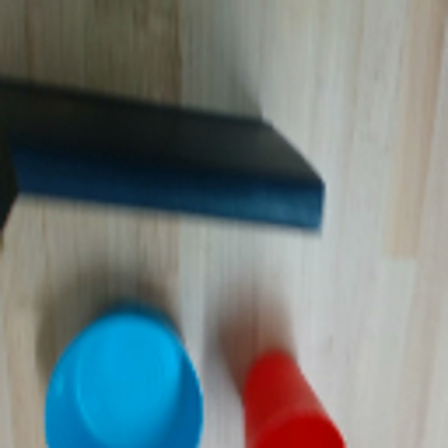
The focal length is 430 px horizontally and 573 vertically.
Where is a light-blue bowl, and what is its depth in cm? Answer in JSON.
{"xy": [124, 390], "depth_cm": 35.8}
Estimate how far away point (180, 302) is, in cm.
35.2
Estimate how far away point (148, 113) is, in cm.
28.3
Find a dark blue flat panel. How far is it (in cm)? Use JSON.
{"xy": [166, 166], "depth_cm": 19.6}
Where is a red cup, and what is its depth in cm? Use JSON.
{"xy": [288, 407], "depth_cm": 29.2}
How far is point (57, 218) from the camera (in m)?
0.33
